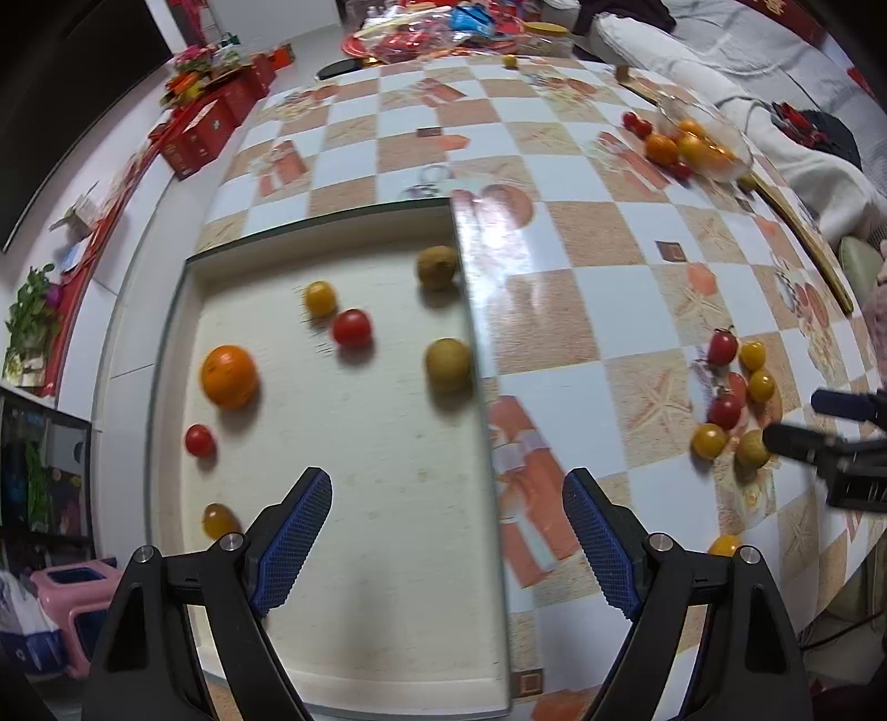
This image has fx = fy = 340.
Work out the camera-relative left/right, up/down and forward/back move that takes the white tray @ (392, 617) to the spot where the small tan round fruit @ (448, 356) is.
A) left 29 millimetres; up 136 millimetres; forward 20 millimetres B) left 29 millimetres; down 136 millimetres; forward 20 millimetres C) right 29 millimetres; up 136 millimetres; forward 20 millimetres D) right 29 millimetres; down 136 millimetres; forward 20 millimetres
C) right 29 millimetres; up 136 millimetres; forward 20 millimetres
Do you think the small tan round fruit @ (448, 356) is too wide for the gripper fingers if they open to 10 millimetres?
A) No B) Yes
B) Yes
